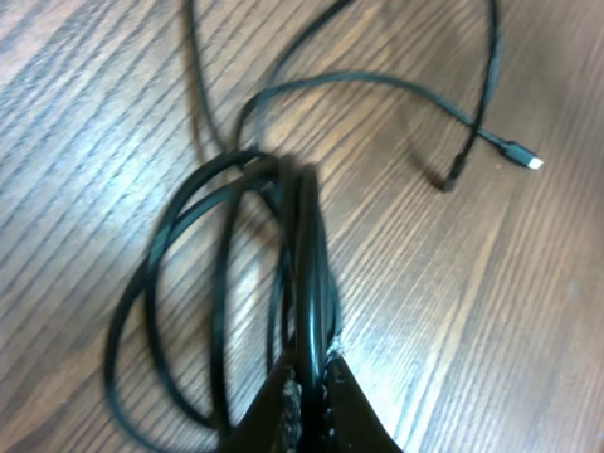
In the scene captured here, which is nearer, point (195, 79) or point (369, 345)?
point (195, 79)

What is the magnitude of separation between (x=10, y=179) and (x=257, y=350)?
13.3 centimetres

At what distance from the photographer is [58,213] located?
18.0 cm

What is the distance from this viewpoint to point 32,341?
173 mm

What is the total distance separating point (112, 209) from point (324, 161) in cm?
11.2

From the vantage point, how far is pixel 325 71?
0.238m

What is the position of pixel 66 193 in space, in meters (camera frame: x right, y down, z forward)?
(-0.102, -0.015, 0.182)

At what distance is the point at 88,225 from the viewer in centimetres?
18.4

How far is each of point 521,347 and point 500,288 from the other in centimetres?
4.7

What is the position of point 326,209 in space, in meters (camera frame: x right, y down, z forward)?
(0.014, -0.010, 0.231)

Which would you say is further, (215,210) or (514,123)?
(514,123)

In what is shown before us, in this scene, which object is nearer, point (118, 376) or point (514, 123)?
point (118, 376)

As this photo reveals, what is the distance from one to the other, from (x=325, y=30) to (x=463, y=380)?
23.6cm

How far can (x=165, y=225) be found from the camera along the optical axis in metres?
0.196

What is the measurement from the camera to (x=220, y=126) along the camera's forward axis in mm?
211

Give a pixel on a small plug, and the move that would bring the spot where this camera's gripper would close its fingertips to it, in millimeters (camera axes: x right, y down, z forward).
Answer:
(520, 159), offset (159, -84, 200)

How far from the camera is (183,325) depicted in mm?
196

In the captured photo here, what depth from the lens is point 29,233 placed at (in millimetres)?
175
